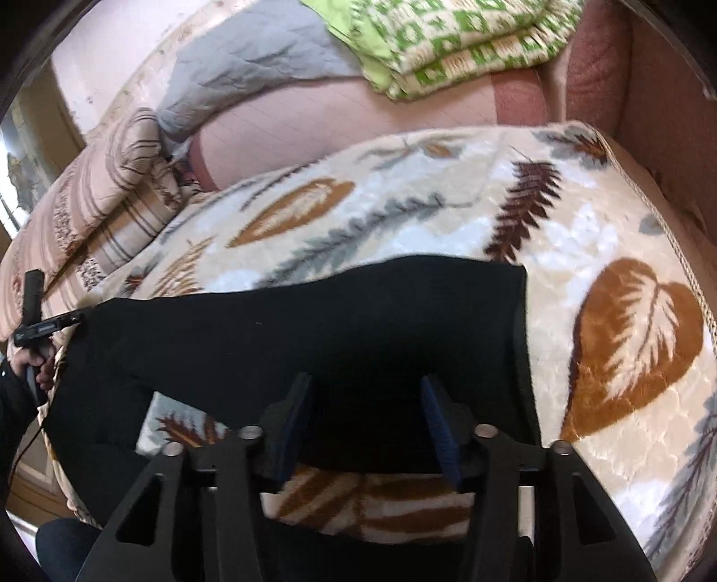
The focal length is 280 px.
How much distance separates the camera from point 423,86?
11.86 inches

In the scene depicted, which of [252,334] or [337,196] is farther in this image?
[337,196]

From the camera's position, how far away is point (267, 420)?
86 mm

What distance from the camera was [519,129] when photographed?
12.06 inches

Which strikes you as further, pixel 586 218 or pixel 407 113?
pixel 407 113

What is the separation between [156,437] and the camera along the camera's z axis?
16.5 cm

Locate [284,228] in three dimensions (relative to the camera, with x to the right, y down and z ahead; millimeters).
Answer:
(-90, -89, 290)

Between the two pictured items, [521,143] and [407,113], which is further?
[407,113]

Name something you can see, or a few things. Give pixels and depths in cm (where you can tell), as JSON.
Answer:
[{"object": "black pants", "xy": [359, 340], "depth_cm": 14.1}, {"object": "leaf-patterned blanket", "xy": [628, 323]}]

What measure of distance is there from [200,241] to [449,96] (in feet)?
1.465

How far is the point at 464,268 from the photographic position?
157 mm

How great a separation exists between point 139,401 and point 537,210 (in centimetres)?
40.6

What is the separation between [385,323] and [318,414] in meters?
0.057

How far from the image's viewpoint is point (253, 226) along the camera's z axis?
317 mm

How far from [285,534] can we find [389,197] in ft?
0.915

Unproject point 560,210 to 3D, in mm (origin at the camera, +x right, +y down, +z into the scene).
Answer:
(175, -88, 190)

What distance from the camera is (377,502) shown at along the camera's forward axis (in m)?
0.105

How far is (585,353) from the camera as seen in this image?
0.120m
